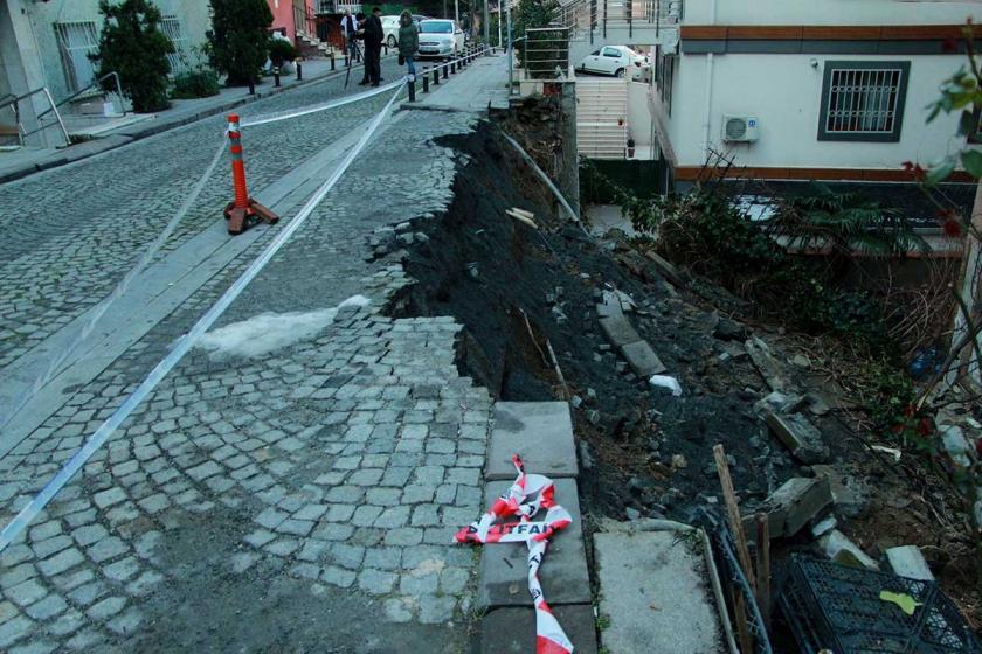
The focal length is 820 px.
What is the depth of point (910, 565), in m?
5.488
